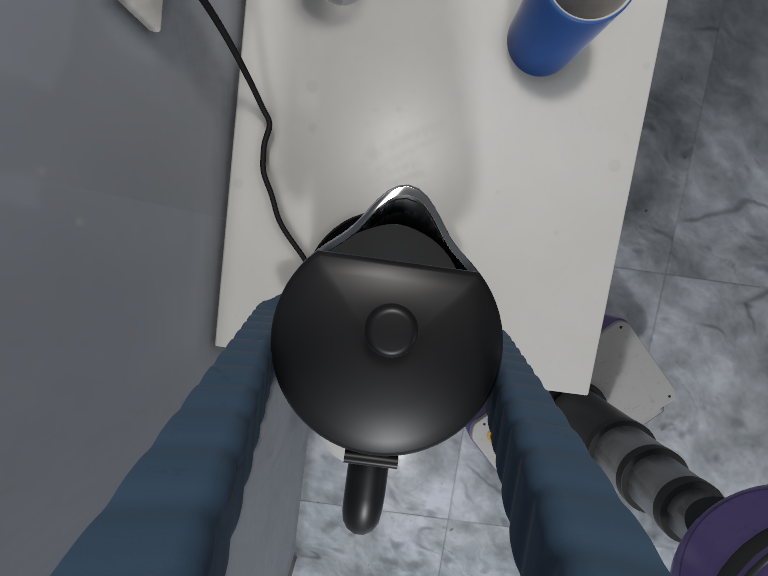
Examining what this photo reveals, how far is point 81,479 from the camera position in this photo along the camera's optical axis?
242mm

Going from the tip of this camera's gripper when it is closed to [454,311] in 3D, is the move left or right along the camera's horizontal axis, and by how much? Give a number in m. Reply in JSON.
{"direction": "right", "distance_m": 0.036}

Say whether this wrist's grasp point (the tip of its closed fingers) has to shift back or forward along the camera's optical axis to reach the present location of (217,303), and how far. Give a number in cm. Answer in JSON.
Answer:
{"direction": "forward", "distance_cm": 11.1}

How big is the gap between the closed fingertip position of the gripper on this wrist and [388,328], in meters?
0.153

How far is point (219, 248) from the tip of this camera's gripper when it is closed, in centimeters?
22.6

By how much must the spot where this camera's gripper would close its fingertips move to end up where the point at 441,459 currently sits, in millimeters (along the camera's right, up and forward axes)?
(214, -595, 993)

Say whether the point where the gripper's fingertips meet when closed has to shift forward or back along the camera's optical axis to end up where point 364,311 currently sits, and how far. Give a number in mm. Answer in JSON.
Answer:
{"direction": "back", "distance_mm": 133}

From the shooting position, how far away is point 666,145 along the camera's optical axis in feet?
3.873

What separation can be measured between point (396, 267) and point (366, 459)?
100mm

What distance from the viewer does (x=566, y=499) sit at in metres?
0.084

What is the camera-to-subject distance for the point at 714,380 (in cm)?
126.3

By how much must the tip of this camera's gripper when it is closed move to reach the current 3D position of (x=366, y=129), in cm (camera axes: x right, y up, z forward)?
(-1.8, 21.5, 8.8)

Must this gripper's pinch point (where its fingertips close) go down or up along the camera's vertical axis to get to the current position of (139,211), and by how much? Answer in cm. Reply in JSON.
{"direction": "up", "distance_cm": 9.7}

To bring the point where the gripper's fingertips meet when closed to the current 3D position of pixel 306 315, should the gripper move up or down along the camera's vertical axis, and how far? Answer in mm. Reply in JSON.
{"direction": "up", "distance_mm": 26}

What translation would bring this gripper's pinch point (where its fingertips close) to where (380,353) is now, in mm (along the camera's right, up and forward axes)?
(0, 11, -149)

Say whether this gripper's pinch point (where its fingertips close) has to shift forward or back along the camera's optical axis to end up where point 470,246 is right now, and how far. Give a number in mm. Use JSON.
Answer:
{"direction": "forward", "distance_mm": 100}

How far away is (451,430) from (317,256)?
0.111m

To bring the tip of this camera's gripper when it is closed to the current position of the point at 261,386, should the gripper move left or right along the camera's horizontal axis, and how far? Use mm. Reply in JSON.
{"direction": "left", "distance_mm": 46}

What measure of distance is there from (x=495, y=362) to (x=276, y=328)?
11.0 cm

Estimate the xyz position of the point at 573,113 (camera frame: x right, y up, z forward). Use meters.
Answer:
(0.209, 0.193, 0.386)
